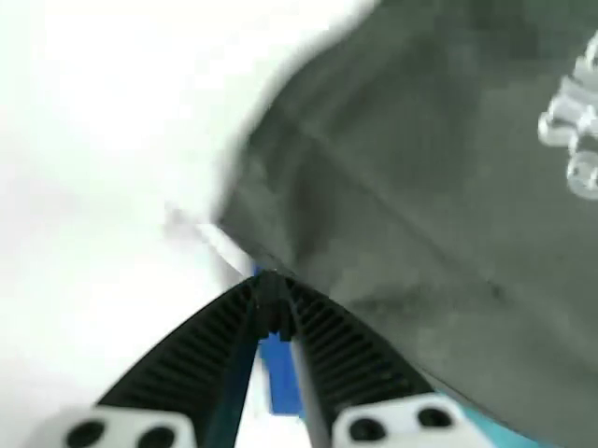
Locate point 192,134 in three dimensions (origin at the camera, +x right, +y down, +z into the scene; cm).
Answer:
(-5.3, -4.4, 20.9)

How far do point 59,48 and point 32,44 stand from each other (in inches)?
0.54

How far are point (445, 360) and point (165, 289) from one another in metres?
0.141

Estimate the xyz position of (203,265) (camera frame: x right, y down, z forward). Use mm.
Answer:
(-48, 21, 211)

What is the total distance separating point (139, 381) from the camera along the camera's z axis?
0.282ft

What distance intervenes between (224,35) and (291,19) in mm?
33

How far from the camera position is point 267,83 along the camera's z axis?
0.680ft

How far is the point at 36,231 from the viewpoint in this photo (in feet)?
0.700

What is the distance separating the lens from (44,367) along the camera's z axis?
0.708ft

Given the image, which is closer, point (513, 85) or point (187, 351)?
point (187, 351)

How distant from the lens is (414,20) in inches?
8.01

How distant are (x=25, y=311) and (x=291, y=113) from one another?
167 mm

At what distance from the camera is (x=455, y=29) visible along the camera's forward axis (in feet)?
0.660

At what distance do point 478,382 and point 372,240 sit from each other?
0.277ft

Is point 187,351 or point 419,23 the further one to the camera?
point 419,23

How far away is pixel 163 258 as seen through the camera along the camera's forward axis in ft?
0.695

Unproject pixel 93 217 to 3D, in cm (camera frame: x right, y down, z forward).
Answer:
(-10.3, -0.3, 21.2)

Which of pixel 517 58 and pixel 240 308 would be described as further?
pixel 517 58

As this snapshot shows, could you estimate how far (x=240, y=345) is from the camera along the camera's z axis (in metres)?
0.102

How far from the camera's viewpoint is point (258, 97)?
208 mm

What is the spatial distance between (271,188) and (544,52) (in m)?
0.146
